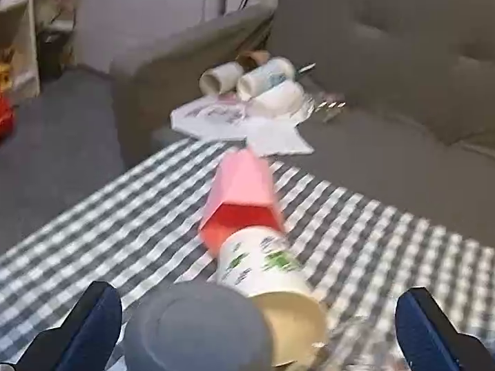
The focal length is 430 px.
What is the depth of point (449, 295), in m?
0.328
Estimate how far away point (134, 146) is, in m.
0.966
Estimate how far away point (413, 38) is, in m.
1.003
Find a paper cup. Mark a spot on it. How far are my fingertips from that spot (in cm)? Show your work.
Where the fingertips would meet: pixel (264, 293), depth ~ 12.9 cm
Paper cup: pixel (258, 265), depth ~ 26.0 cm
Forward = object depth - fingertip depth = 26.0 - 12.9 = 13.1 cm
Right of the fingertips ~ -0.2 cm
Down from the fingertips ~ 1.9 cm
Straight-line distance = sqrt(forward**2 + right**2 + down**2) = sqrt(13.1**2 + (-0.2)**2 + 1.9**2) = 13.2 cm
